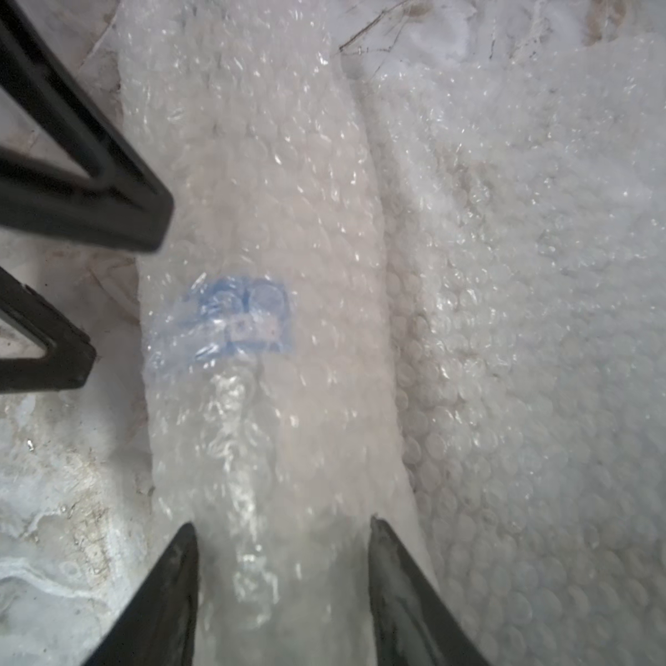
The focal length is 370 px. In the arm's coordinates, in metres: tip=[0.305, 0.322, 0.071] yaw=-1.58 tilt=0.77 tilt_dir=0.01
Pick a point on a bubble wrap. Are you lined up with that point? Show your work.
Bubble wrap: pixel (609, 403)
Spot straight below the gripper: (290, 512)
Gap right in the picture ~ 0.133 m
Gap up in the picture ~ 0.040 m
Picture right, in the arm's axes = (cos(yaw), sin(yaw)) = (cos(-1.58), sin(-1.58)) = (-0.009, -1.000)
Picture up, in the arm's axes = (-sin(yaw), cos(yaw)) = (1.000, -0.009)
Move = gap right * picture right + gap up * picture up = 0.133 * (-0.009, -1.000) + 0.040 * (1.000, -0.009) = (0.039, -0.133) m
Target = tip + move = (0.305, 0.322) + (0.039, -0.133) = (0.344, 0.189) m
Length of the move = sqrt(0.039**2 + (-0.133)**2) = 0.139 m
Lined up (within 0.02 m)? 0.139 >= 0.02, so no
